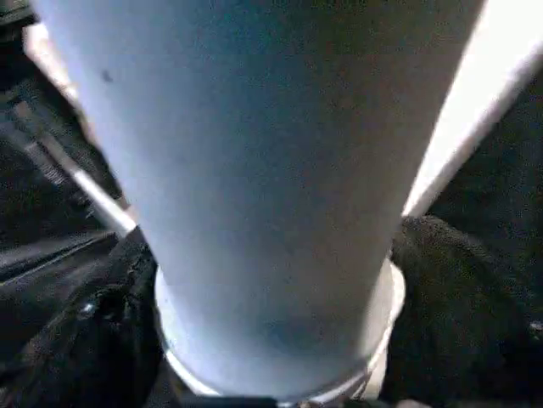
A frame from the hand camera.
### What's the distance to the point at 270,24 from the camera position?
Approx. 0.032 metres.

